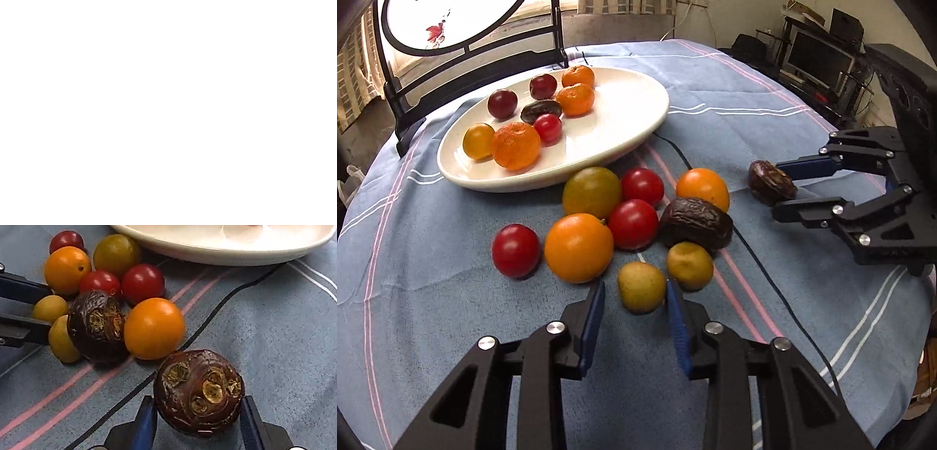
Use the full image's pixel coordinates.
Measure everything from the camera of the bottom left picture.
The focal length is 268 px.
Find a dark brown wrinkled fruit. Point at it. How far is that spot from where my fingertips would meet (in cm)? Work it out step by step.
Where the fingertips would meet: at (201, 408), depth ~ 12.9 cm
Dark brown wrinkled fruit: at (197, 392), depth ~ 11.3 cm
Forward = object depth - fingertip depth = 11.3 - 12.9 = -1.6 cm
Right of the fingertips ~ -0.2 cm
Down from the fingertips ~ -1.2 cm
Total distance = sqrt(forward**2 + right**2 + down**2) = sqrt((-1.6)**2 + (-0.2)**2 + (-1.2)**2) = 2.0 cm
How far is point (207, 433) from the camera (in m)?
0.11
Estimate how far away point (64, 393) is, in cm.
14.6
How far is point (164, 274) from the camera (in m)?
0.21
